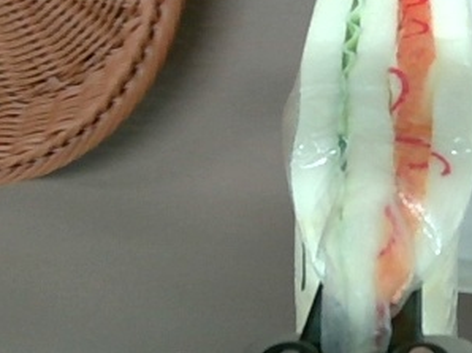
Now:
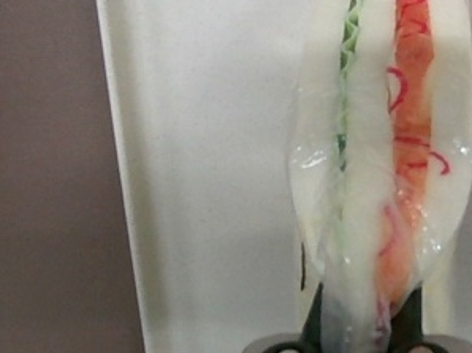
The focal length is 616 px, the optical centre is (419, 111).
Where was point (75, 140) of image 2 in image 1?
hidden
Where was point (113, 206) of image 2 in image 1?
hidden
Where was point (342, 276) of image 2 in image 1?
moved
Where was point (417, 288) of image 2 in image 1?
on the gripper
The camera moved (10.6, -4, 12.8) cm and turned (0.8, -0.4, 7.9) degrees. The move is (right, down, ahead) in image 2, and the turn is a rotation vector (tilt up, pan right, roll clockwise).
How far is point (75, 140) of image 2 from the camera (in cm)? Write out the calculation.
Match in image 1: hidden, so can't triangulate
Estimated depth ≈ 25.0 cm
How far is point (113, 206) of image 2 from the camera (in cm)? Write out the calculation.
Match in image 1: hidden, so can't triangulate
Estimated depth ≈ 25.7 cm
